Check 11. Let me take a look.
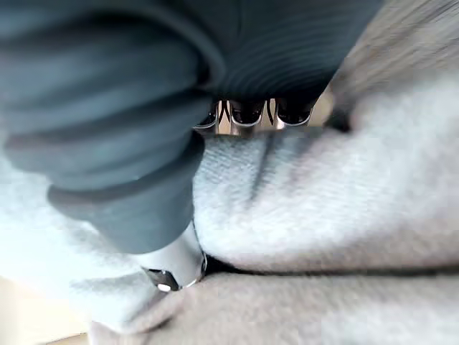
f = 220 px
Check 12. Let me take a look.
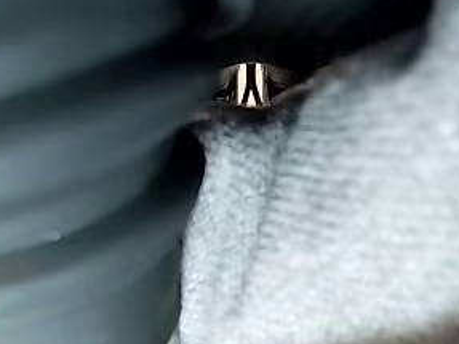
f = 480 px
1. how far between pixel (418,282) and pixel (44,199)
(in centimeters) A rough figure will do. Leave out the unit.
5
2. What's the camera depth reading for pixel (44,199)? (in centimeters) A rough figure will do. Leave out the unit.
5
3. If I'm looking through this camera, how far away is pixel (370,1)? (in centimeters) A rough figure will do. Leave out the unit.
8
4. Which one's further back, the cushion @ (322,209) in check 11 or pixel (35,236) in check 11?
pixel (35,236) in check 11
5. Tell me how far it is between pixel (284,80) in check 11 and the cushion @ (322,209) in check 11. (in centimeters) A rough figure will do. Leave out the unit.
5
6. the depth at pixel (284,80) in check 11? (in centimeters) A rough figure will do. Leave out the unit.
7
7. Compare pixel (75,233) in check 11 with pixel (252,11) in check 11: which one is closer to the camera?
pixel (252,11) in check 11
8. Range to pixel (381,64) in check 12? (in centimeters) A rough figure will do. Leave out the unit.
7
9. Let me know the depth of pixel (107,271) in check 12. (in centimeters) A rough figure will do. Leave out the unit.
6
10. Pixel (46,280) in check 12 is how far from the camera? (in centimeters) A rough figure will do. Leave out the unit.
6
